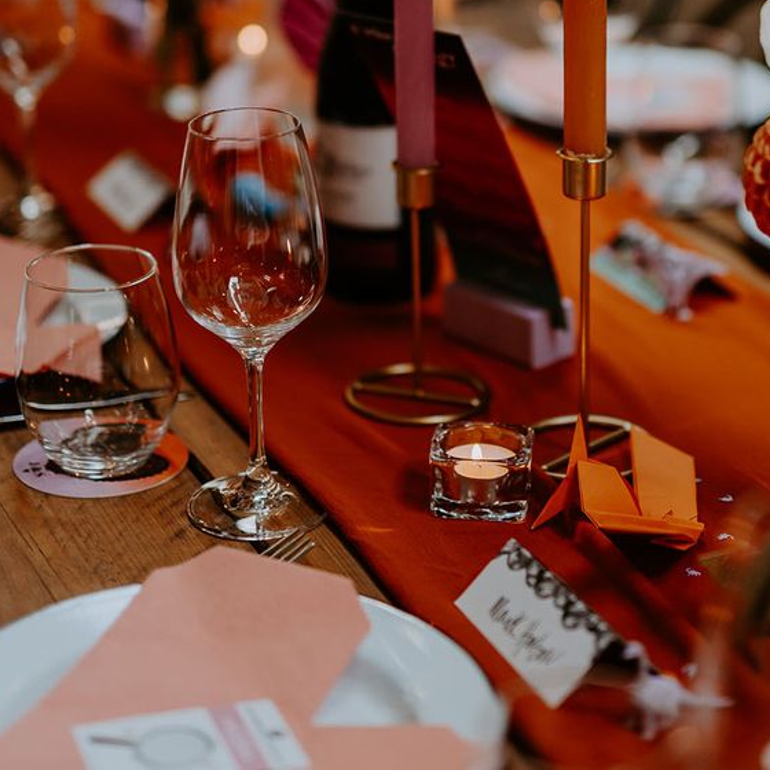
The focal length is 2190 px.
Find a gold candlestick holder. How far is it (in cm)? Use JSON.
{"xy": [583, 193], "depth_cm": 109.3}
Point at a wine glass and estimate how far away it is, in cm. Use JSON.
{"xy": [250, 282], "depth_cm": 111.5}
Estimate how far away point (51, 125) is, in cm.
179.1
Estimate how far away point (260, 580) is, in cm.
101.6
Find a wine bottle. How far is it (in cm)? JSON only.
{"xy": [362, 106], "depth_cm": 138.9}
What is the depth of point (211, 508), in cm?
113.5
